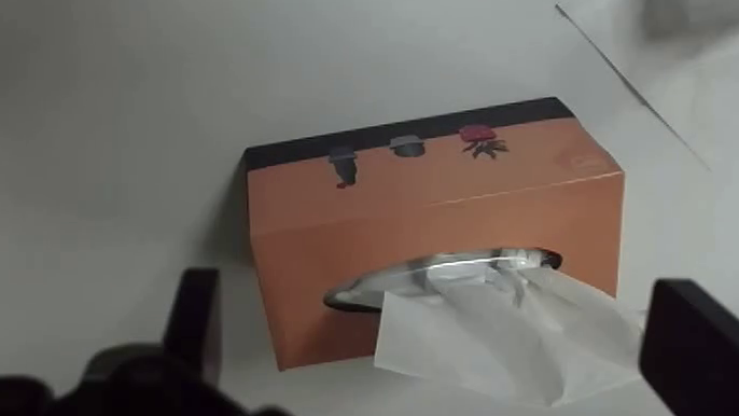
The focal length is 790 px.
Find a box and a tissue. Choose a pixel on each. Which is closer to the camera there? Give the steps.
Box: pixel (492, 178), depth: about 49.8 cm
Tissue: pixel (516, 334), depth: about 45.0 cm
Compare the depths: 45.0 < 49.8
Answer: tissue
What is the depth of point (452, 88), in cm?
57.9
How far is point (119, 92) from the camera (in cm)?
56.2
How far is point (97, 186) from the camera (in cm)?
60.0
